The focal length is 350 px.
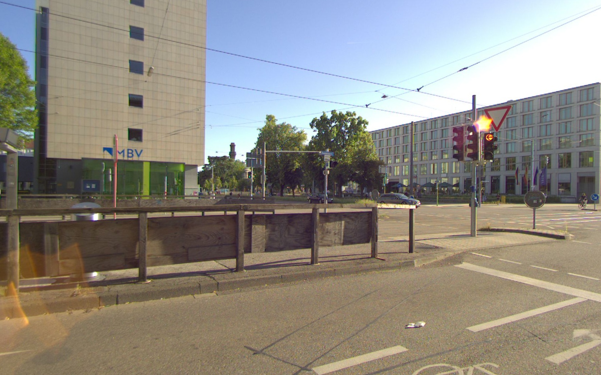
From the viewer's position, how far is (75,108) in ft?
111

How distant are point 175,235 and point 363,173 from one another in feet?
185

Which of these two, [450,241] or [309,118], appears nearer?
[450,241]

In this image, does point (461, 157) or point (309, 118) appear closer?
point (461, 157)

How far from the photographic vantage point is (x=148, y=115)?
1454 inches

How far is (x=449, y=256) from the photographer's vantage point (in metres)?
7.69

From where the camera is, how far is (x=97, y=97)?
3482 cm

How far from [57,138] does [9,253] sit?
115ft

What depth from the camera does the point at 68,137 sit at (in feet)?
111

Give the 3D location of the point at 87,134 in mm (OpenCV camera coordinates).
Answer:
(-20203, -4821, 34443)

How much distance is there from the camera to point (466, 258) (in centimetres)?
760

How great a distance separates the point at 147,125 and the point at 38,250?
116ft

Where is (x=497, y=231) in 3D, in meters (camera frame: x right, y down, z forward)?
(6.72, 1.42, 11.83)

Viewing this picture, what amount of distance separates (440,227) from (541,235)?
347cm

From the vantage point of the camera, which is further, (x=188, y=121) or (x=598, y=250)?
(x=188, y=121)

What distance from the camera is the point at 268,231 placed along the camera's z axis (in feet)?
20.0

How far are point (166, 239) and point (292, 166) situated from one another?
245ft

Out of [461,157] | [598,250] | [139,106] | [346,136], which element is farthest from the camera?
[346,136]

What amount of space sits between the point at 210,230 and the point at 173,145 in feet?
115

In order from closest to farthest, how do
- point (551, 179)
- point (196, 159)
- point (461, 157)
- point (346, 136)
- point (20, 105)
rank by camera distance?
point (461, 157) < point (20, 105) < point (196, 159) < point (346, 136) < point (551, 179)

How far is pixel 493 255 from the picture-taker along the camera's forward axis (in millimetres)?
7940

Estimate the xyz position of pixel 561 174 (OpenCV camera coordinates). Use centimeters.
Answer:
(5504, -273, 7292)

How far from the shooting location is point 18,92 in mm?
28225
